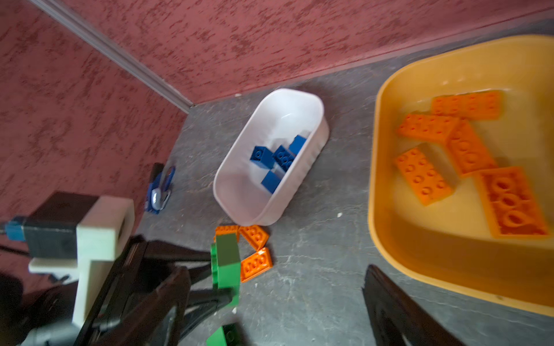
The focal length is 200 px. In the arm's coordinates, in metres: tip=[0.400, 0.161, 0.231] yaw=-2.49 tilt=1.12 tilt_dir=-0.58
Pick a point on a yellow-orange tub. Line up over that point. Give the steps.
Yellow-orange tub: pixel (374, 179)
Where the gripper would land: (367, 288)
Offset right in the image ≈ 0.046 m
Offset up in the image ≈ 0.100 m
Image right, in the arm's axes = (cos(yaw), sin(yaw)) = (cos(-2.49), sin(-2.49)) = (-0.795, -0.606)
Image up, in the arm's axes = (-sin(yaw), cos(yaw)) = (0.606, -0.795)
Move = offset right × image right + offset up × image up = 0.046 × (-0.795, -0.606) + 0.100 × (0.606, -0.795) = (0.024, -0.107) m
Goal = tip + move = (0.400, 0.161) + (0.024, -0.107) = (0.424, 0.054) m
Length of the move = √(0.024² + (-0.107)²) = 0.110 m
Lined up before the move (within 0.02 m)? 0.110 ≥ 0.02, so no
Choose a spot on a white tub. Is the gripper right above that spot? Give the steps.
White tub: pixel (298, 168)
Where the gripper would land: (367, 288)
Offset right in the image ≈ -0.058 m
Offset up in the image ≈ 0.160 m
Image right, in the arm's axes = (cos(yaw), sin(yaw)) = (cos(-2.49), sin(-2.49)) = (-0.795, -0.606)
Image up, in the arm's axes = (-sin(yaw), cos(yaw)) = (0.606, -0.795)
Move = offset right × image right + offset up × image up = -0.058 × (-0.795, -0.606) + 0.160 × (0.606, -0.795) = (0.143, -0.092) m
Goal = tip + move = (0.400, 0.161) + (0.143, -0.092) = (0.543, 0.069) m
Length of the move = √(0.143² + (-0.092)²) = 0.170 m
Lined up (within 0.02 m)? 0.170 ≥ 0.02, so no
